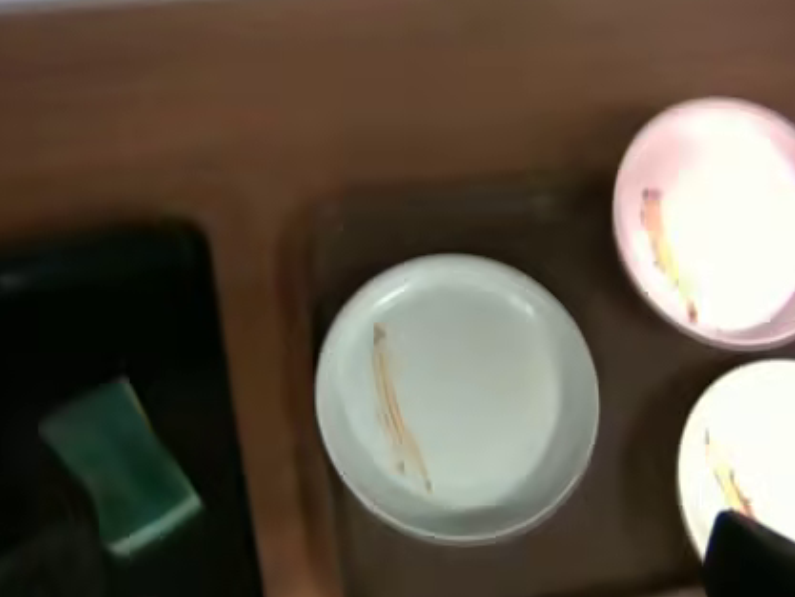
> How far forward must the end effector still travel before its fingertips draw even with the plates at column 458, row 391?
About 0.297 m along the axis.
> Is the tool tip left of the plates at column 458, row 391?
Yes
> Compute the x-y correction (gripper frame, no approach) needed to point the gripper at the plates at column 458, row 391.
You'd move 0.037 m right and 0.155 m down.
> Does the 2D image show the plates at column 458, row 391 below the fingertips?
No.
